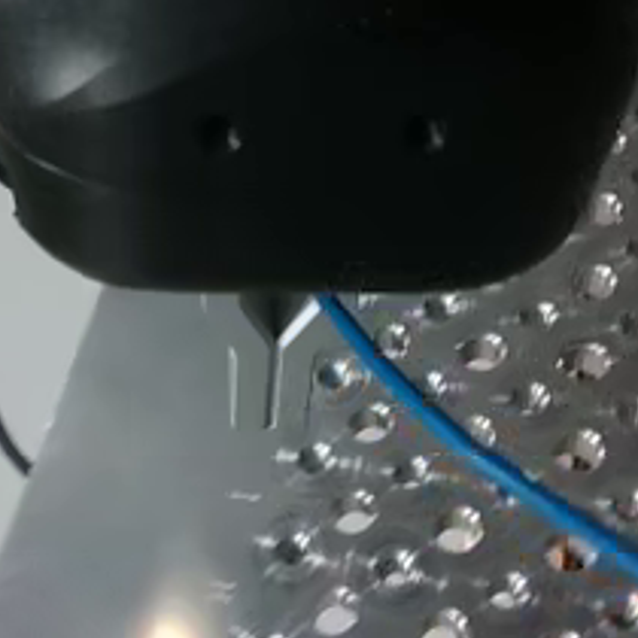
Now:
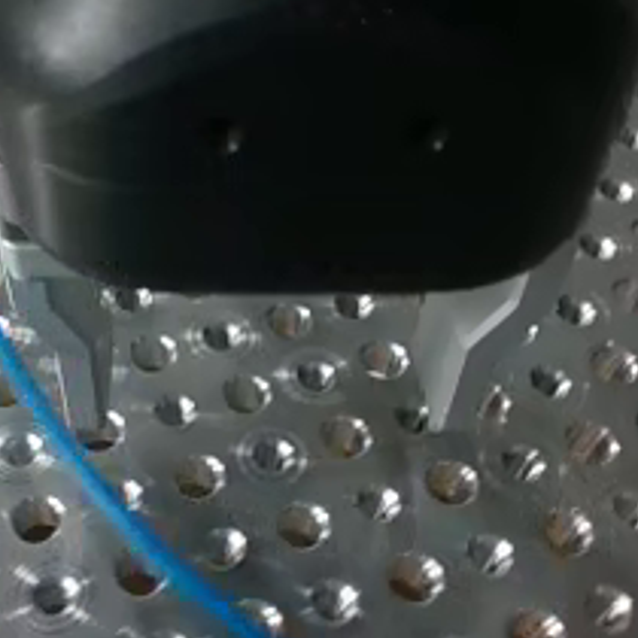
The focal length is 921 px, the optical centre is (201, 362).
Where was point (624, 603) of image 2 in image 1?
out of view
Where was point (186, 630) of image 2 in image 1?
out of view
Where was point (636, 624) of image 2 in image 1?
out of view
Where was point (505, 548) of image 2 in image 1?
out of view
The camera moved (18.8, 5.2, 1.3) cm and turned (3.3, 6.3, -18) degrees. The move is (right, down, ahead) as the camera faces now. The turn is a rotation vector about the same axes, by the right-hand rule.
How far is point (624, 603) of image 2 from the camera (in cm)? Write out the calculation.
In image 1: out of view, so can't triangulate
Estimated depth ≈ 15.3 cm
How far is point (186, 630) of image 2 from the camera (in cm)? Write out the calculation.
In image 1: out of view, so can't triangulate
Estimated depth ≈ 14.7 cm
